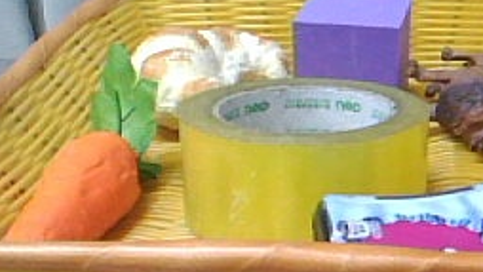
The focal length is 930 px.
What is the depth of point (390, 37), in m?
0.502
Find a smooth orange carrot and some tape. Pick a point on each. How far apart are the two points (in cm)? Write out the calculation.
Smooth orange carrot: pixel (86, 189), depth ≈ 39.2 cm
Tape: pixel (269, 145), depth ≈ 36.5 cm
Difference in the image plane ≈ 7.9 cm
Depth difference = 39.2 − 36.5 = 2.7 cm
Total distance = √(difference in the image plane² + depth difference²) = √(7.9² + 2.7²) = 8.3 cm
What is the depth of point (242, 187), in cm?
37.5
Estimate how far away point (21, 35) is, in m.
0.790
